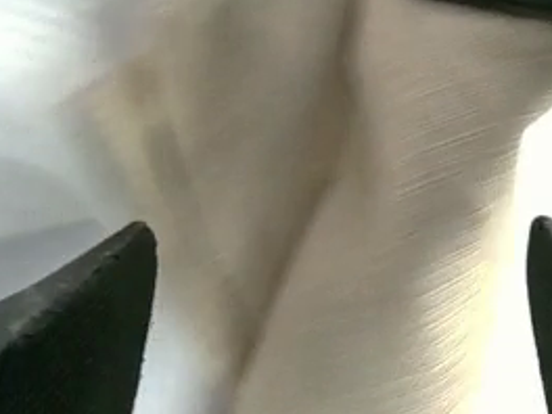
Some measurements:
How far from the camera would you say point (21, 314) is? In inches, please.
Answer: 4.1 inches.
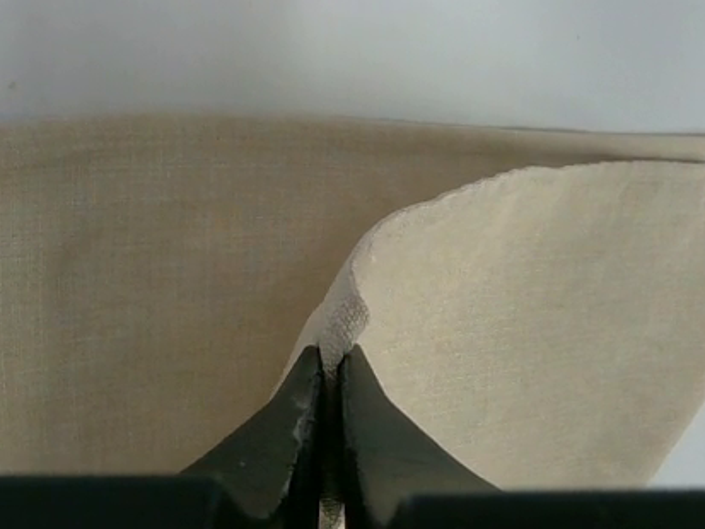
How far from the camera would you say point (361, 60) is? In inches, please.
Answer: 9.1 inches.
